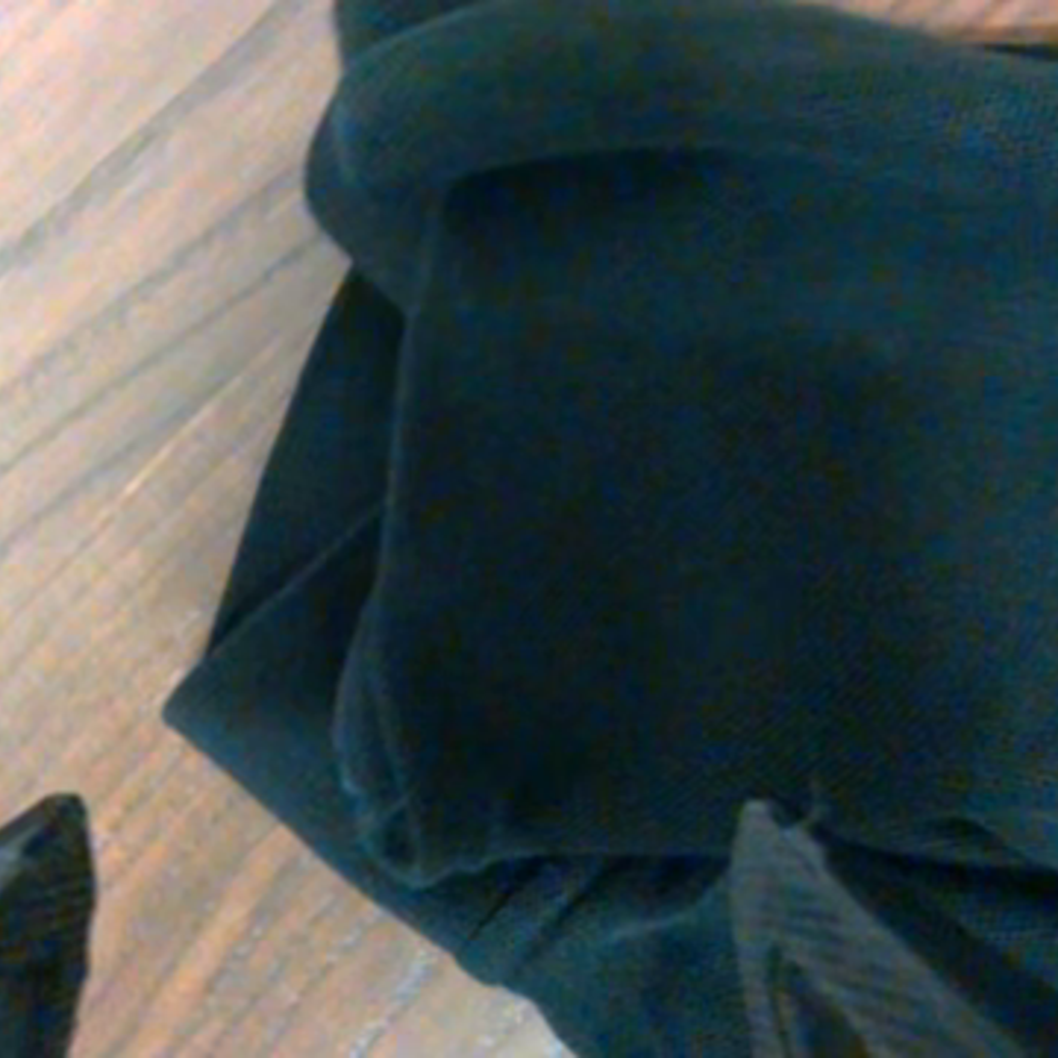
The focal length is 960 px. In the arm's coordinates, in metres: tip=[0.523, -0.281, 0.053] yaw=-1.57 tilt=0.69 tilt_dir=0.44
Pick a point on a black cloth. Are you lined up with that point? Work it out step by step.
Black cloth: pixel (809, 498)
Going straight down, the gripper lands at: (508, 825)
Offset right in the picture ≈ 0.042 m
Offset up in the picture ≈ 0.045 m
Picture right, in the arm's axes = (cos(yaw), sin(yaw)) = (cos(-1.57), sin(-1.57)) = (0.001, -1.000)
Picture up, in the arm's axes = (-sin(yaw), cos(yaw)) = (1.000, 0.001)
Move = offset right × picture right + offset up × picture up = 0.042 × (0.001, -1.000) + 0.045 × (1.000, 0.001) = (0.045, -0.042) m
New position = tip + move = (0.523, -0.281) + (0.045, -0.042) = (0.568, -0.323) m
Length of the move = √(0.045² + (-0.042)²) = 0.062 m
Lined up (within 0.02 m)? 0.062 ≥ 0.02, so no
